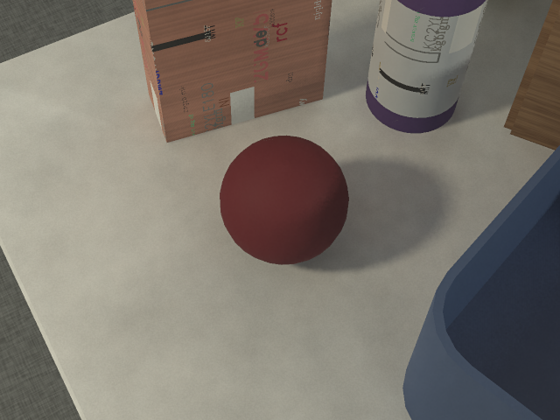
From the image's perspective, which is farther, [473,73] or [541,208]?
[473,73]

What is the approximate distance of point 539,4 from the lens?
1.873 ft

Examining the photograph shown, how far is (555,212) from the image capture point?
18.94 inches

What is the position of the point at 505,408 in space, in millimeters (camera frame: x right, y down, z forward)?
(88, 77, 335)

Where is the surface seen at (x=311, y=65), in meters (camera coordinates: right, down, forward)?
(0.018, -0.083, 0.493)

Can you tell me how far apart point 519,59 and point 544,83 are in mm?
80

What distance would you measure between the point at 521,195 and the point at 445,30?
10.4 centimetres

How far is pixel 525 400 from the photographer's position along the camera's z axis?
42.3 centimetres

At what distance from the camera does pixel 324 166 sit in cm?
42.4

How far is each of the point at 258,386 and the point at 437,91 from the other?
7.48 inches

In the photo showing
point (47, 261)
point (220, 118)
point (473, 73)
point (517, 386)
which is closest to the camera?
point (517, 386)

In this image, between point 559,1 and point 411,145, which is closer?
point 559,1

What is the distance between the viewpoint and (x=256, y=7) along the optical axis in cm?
43.9

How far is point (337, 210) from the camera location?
42.6 cm

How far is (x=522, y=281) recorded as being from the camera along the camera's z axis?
1.501ft

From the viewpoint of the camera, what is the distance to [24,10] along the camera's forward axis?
1.605 meters

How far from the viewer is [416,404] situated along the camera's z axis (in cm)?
40.3

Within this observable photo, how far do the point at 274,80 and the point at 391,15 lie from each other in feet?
0.263

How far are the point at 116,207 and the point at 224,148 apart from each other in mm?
72

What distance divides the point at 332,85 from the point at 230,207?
0.141 meters

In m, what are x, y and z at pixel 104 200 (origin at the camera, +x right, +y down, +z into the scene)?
(-0.098, -0.005, 0.483)

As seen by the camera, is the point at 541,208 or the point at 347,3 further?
the point at 347,3

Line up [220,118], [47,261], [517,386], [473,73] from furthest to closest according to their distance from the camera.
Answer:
[473,73] → [220,118] → [47,261] → [517,386]
